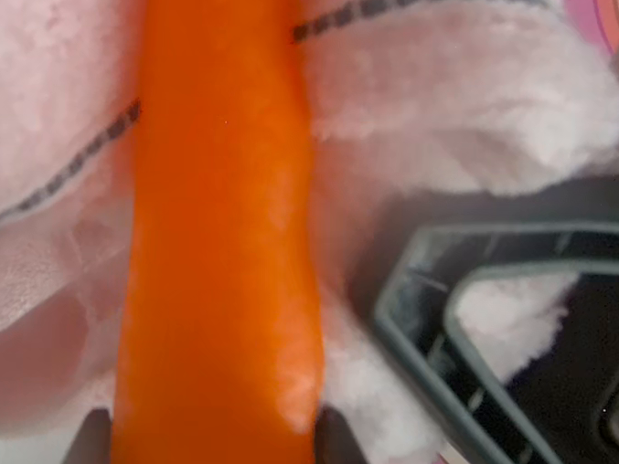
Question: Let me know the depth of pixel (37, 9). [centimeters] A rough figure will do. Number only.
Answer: 6

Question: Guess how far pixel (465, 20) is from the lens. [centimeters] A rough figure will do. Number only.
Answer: 7

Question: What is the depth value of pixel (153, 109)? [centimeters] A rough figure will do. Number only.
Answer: 7

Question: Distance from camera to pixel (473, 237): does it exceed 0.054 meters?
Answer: Yes

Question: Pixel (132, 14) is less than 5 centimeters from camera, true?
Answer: No

